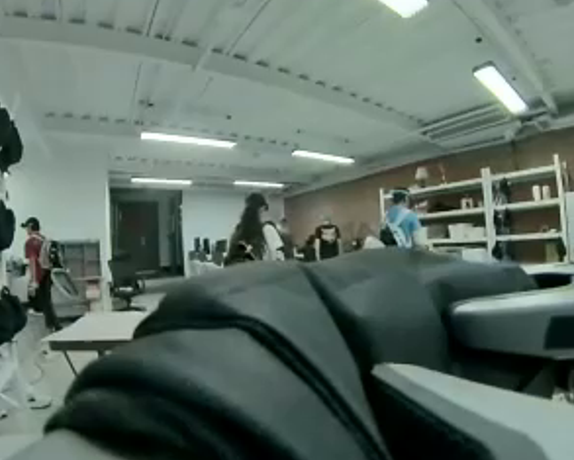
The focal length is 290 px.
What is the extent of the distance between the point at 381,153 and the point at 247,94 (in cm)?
246.3

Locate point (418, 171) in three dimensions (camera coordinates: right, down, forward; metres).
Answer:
(2.042, -0.938, 4.268)

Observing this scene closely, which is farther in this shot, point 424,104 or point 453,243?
point 453,243

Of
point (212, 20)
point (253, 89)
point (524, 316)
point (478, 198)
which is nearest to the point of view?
point (524, 316)

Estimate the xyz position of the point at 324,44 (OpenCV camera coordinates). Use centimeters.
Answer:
(28.1, -170.7, 241.7)

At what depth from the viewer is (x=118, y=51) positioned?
2119 mm

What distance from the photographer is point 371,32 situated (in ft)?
7.174

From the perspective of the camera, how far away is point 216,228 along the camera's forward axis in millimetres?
5409

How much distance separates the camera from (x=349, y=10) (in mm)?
1949

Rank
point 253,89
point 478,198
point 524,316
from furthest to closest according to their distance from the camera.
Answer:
point 478,198 > point 253,89 > point 524,316

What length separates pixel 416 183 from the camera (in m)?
4.283

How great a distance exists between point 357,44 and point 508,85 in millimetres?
1511

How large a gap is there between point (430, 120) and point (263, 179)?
116.68 inches

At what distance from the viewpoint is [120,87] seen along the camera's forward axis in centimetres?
305.3

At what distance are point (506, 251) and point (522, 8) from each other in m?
3.015

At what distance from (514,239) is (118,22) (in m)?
4.890

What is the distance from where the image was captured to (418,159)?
4.327 metres

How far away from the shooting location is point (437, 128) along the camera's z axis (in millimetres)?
3833

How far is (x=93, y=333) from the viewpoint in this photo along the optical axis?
1.696 meters

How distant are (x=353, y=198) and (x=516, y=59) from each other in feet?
11.108

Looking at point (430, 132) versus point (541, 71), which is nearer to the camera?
point (541, 71)

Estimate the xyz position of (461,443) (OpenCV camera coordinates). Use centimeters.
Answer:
(4.3, 5.8, 5.9)

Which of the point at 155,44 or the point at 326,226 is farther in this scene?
the point at 326,226
